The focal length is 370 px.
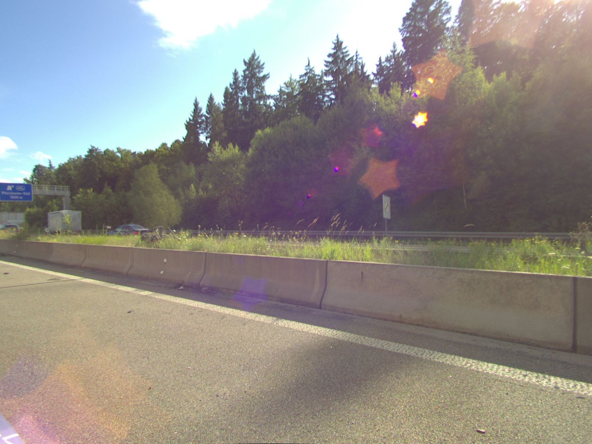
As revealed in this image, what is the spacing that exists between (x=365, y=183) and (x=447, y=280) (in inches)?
1079

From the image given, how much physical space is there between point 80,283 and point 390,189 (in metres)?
24.3

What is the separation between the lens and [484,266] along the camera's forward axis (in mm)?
5464

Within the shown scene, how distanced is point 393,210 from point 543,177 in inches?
377

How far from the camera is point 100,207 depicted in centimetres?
6261

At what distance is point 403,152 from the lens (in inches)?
1100

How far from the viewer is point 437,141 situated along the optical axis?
2721 centimetres

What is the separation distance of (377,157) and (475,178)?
674 cm

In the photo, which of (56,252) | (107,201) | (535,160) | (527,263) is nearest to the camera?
(527,263)

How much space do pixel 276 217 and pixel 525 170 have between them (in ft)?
71.5

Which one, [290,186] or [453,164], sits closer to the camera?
[453,164]

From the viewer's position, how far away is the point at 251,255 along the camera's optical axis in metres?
7.89

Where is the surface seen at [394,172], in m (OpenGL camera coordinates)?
(6.98, 3.44, -26.68)

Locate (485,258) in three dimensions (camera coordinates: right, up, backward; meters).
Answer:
(2.88, -0.55, -5.84)

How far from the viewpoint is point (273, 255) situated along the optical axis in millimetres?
7939

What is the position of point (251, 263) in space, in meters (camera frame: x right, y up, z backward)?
(-0.96, -0.86, -7.84)

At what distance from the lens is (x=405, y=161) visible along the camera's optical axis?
2907 cm

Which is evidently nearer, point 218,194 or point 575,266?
point 575,266

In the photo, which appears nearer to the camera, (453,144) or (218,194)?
(453,144)

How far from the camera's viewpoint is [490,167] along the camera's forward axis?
2356 centimetres

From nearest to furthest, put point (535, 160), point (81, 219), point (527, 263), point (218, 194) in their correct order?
1. point (527, 263)
2. point (535, 160)
3. point (218, 194)
4. point (81, 219)

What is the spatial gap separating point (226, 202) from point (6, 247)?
2188 centimetres

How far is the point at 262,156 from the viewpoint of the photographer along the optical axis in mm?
36191
